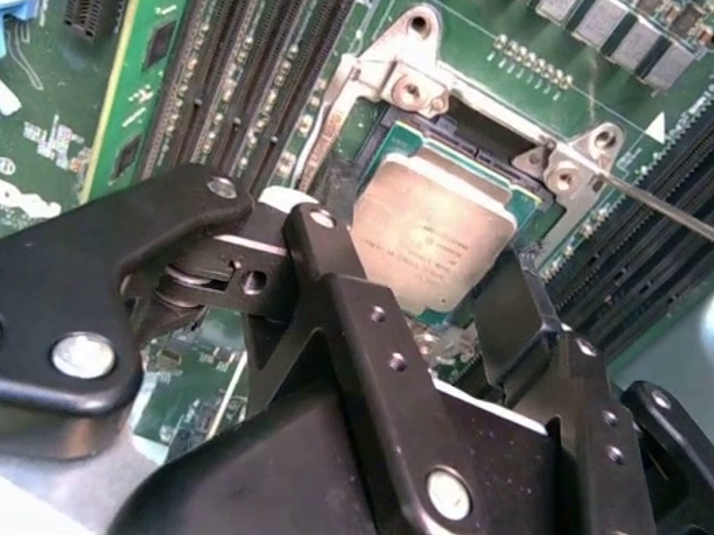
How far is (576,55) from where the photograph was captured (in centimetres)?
12.5

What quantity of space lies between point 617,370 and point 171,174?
159mm

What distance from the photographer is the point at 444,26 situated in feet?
0.406

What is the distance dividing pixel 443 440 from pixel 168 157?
11.1 centimetres

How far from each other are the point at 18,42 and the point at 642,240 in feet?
0.562

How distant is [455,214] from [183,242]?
7.7 centimetres

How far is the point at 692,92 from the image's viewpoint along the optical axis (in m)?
0.127

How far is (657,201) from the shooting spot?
0.385 ft

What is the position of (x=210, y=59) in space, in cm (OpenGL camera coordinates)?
(-3.5, 5.0, -13.0)

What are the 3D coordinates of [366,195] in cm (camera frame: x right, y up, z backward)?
(0.3, 1.9, -14.2)

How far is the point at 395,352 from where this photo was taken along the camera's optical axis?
0.077 metres

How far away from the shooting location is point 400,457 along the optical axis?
2.42 inches

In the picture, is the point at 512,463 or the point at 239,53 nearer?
the point at 512,463

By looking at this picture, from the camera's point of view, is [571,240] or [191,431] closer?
[571,240]

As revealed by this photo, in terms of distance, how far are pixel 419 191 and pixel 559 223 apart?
43 mm

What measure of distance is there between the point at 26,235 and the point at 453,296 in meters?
0.114

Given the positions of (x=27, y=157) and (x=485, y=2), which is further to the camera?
(x=27, y=157)

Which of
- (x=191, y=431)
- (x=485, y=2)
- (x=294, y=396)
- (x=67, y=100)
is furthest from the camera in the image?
(x=191, y=431)

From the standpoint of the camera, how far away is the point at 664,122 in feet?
0.435

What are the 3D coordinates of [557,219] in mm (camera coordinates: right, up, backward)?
(57, 14, -151)

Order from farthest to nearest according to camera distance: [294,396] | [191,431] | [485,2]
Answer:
[191,431], [485,2], [294,396]

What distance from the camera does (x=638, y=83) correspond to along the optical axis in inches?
5.02

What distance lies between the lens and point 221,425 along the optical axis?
21.4cm
